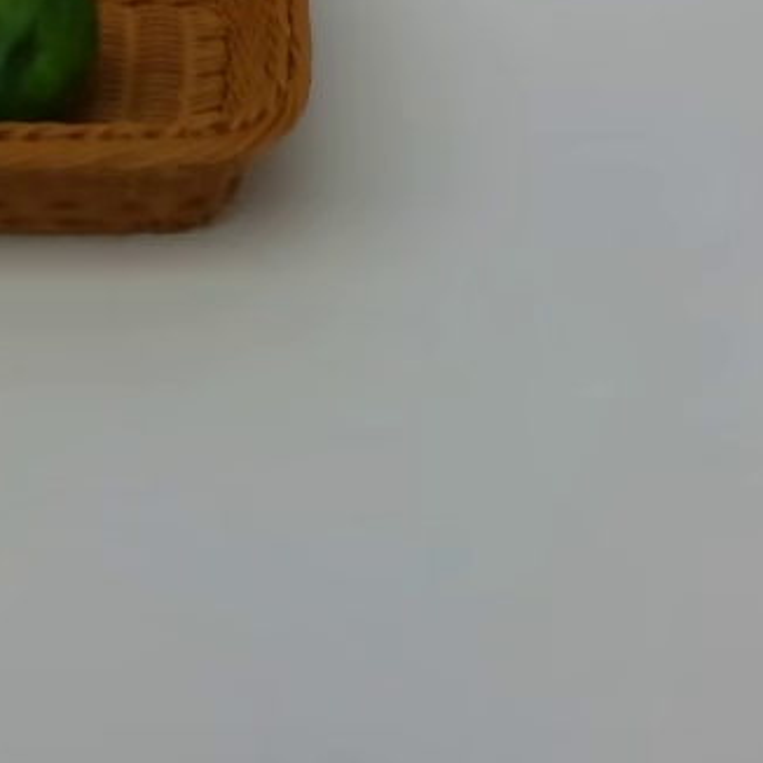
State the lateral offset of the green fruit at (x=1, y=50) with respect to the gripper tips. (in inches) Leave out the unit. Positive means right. -3.3
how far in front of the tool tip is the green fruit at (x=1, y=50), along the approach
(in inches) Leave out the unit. 16.8
